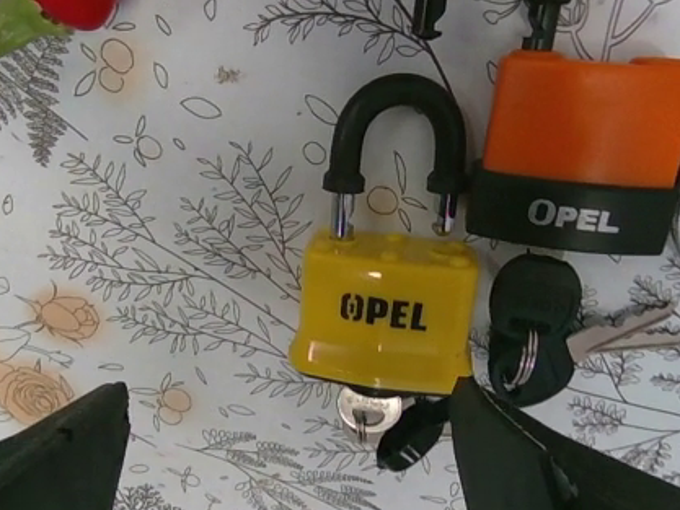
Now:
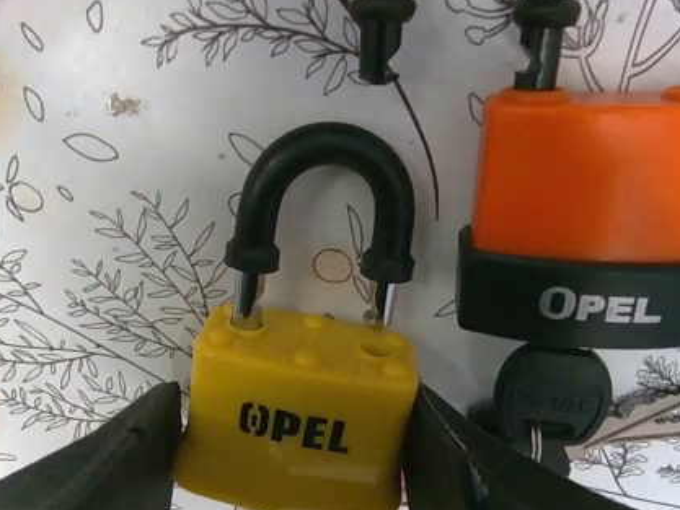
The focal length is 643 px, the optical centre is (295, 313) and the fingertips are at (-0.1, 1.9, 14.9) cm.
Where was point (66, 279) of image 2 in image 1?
[174, 213]
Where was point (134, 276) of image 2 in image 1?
[228, 210]
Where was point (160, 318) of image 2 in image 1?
[246, 245]
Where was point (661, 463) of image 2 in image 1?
[653, 372]
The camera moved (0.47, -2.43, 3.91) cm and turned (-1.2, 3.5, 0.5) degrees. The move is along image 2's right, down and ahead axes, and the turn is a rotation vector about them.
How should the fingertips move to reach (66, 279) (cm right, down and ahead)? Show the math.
Same point in image 1: (174, 213)
Lens distortion: small
With the camera's turn undone = (174, 213) rotated by (1.2, -3.5, -0.5) degrees = (131, 199)
Parallax in y = 199 - 279 = -80 px
Pixels from centre = 199 - 313 = -114 px
Depth = (focal length * move down - pixels from centre * move ahead) / parallax = (643 * (-2.43) - (-114) * 3.91) / (-80) = (-1562.49 - (-445.74)) / (-80) = -1116.75 / (-80) = 14.0 cm
Right of the camera = (x - centre x) * depth / focal length = (66 - 295) * 14.0 / 643 = -5.0 cm
Down from the camera = (y - centre y) * depth / focal length = (279 - 313) * 14.0 / 643 = -0.7 cm
Offset = (right, down, depth) - fingertips = (-5.0, -0.7, 14.0) - (-0.1, 1.9, 14.9) = (-4.9, -2.6, -0.9) cm
Would closing now pinch that exact spot? no
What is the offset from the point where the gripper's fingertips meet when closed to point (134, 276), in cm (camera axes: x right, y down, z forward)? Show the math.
Same point in image 1: (228, 210)
Lens distortion: small
With the camera's turn undone = (228, 210) rotated by (1.2, -3.5, -0.5) degrees = (187, 196)
Parallax in y = 196 - 276 = -80 px
Pixels from centre = 196 - 313 = -117 px
Depth = (focal length * move down - pixels from centre * move ahead) / parallax = (643 * (-2.43) - (-117) * 3.91) / (-80) = (-1562.49 - (-457.47)) / (-80) = -1105.02 / (-80) = 13.8 cm
Right of the camera = (x - centre x) * depth / focal length = (134 - 295) * 13.8 / 643 = -3.5 cm
Down from the camera = (y - centre y) * depth / focal length = (276 - 313) * 13.8 / 643 = -0.8 cm
Offset = (right, down, depth) - fingertips = (-3.5, -0.8, 13.8) - (-0.1, 1.9, 14.9) = (-3.4, -2.7, -1.1) cm
Would closing now pinch that exact spot? no
